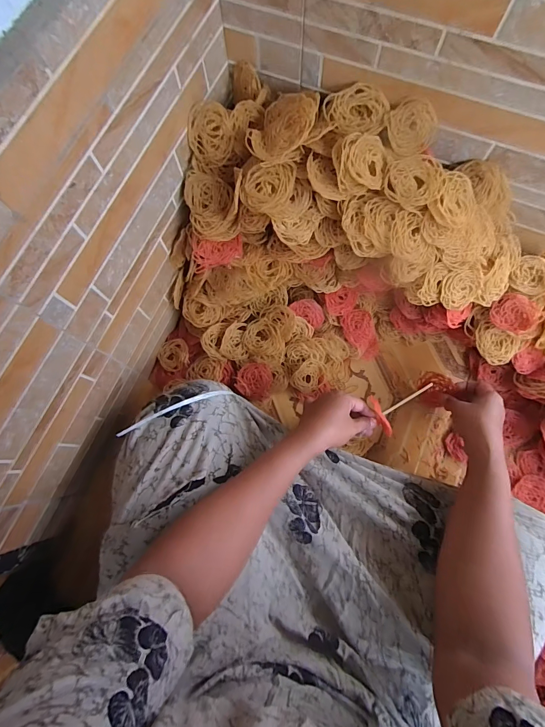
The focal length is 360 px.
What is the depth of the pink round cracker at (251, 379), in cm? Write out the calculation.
Endpoints: (234, 381), (272, 381)
True size: about 6.2 cm
Size in pixels = 272 - 234 = 38 px
Distance = focal length * true size / size in pixels = 360 * 6.2 / 38 = 58.7 cm
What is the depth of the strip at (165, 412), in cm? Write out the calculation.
Endpoints: (116, 434), (229, 390)
True size: about 16.1 cm
Size in pixels = sqrt((229 - 116)^2 + (434 - 390)^2) = 121 px
Distance = focal length * true size / size in pixels = 360 * 16.1 / 121 = 47.9 cm
